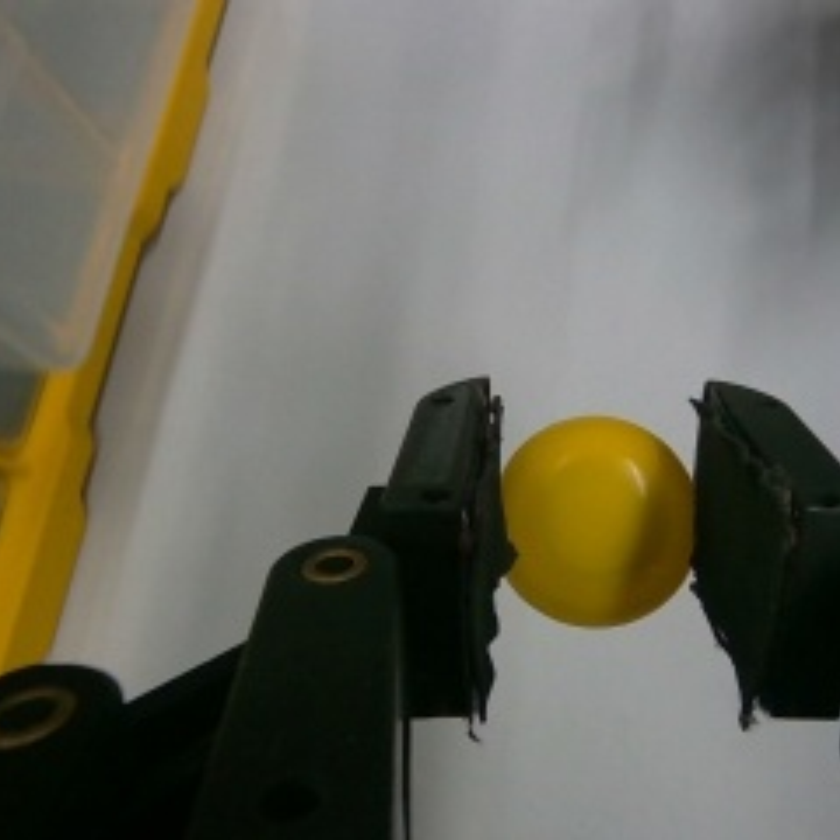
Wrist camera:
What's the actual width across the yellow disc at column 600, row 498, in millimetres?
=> Approximately 22 millimetres
